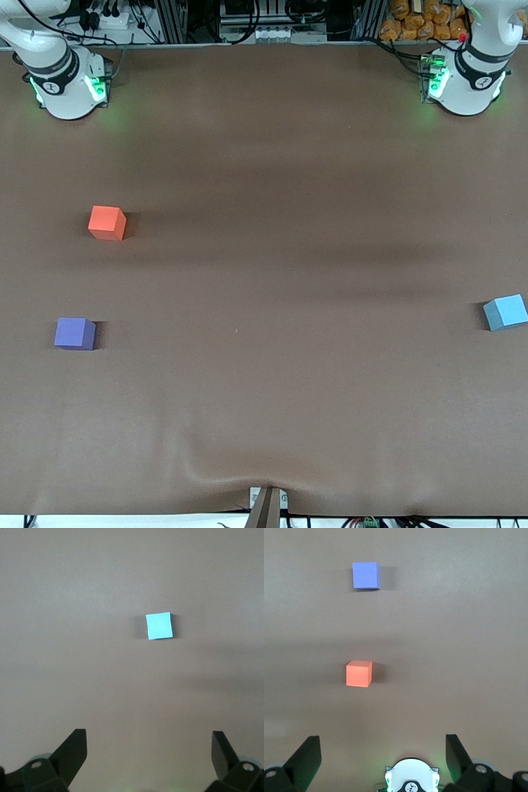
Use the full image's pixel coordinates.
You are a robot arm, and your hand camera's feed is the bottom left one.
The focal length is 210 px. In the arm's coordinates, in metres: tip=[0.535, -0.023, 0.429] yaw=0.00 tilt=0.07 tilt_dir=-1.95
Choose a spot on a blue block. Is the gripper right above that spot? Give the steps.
Blue block: at (160, 626)
Where the gripper would land: (163, 660)
Error right in the image ≈ -0.006 m
Error up in the image ≈ 0.092 m
Image right, in the arm's axes = (cos(yaw), sin(yaw)) = (cos(0.00), sin(0.00)) = (1.000, 0.000)
Image up, in the arm's axes = (-sin(yaw), cos(yaw)) = (0.000, 1.000)
Move = error right × image right + error up × image up = -0.006 × (1.000, 0.000) + 0.092 × (0.000, 1.000) = (-0.006, 0.092) m
Goal = tip + move = (0.535, -0.023) + (-0.006, 0.092) = (0.529, 0.069) m
Distance to move = √((-0.006)² + 0.092²) = 0.092 m
Lined up (within 0.02 m)? 0.092 ≥ 0.02, so no
